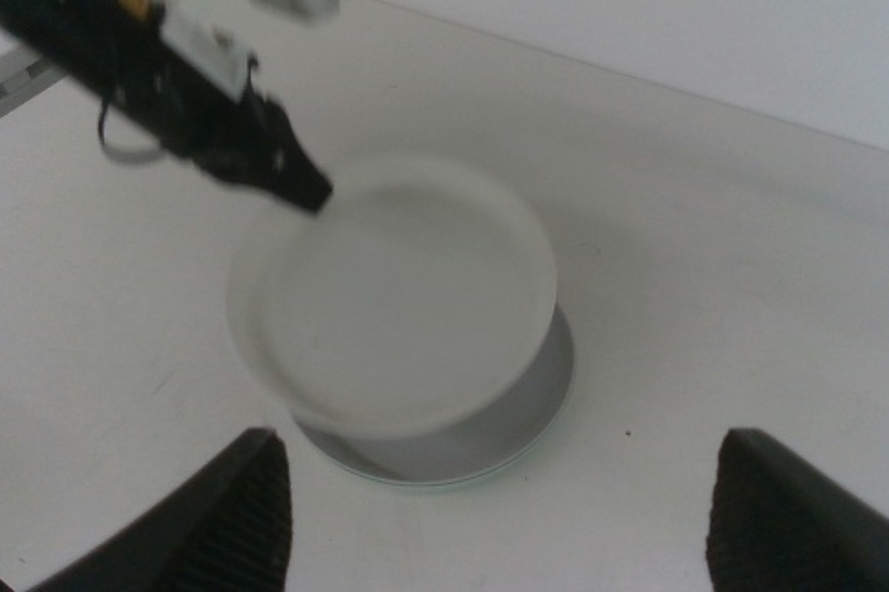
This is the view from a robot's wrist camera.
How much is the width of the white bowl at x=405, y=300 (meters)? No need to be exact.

0.19 meters, roughly.

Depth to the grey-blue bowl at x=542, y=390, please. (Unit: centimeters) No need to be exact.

It's roughly 52 centimeters from the lens.

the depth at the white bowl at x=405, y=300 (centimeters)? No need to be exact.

49 centimeters.

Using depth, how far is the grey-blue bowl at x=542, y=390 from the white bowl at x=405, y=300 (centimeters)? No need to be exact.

The distance is about 10 centimeters.

